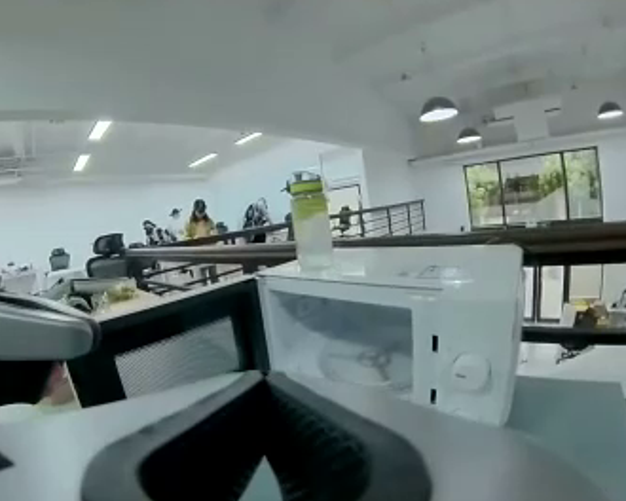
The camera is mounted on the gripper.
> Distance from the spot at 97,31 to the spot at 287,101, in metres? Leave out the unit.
2.3
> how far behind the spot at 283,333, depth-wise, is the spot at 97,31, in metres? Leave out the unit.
1.0
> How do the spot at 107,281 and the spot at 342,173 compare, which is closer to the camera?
spot at 107,281
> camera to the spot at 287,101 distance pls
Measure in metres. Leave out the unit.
3.3
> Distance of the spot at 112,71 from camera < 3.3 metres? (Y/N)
Y
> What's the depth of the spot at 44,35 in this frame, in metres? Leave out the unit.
1.3
